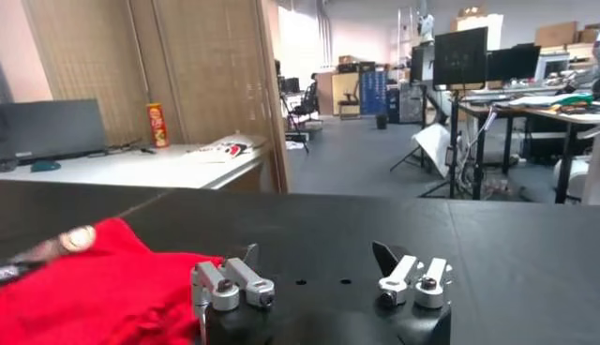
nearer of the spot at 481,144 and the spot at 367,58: the spot at 481,144
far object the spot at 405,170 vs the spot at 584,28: the spot at 584,28
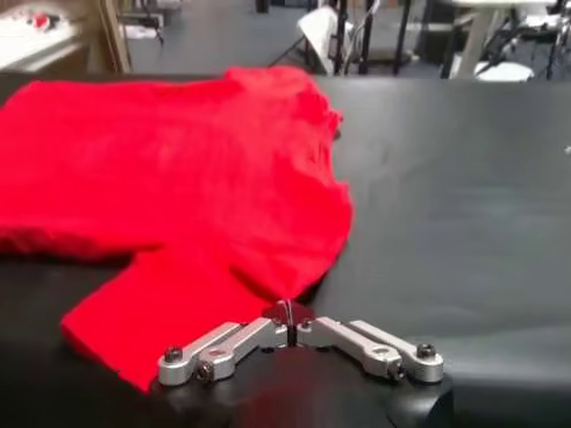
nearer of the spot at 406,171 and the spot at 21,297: the spot at 21,297
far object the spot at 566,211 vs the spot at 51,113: the spot at 51,113
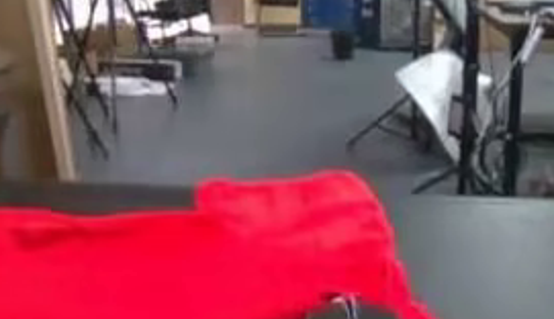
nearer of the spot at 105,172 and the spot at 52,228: the spot at 52,228
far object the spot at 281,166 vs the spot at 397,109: the spot at 397,109
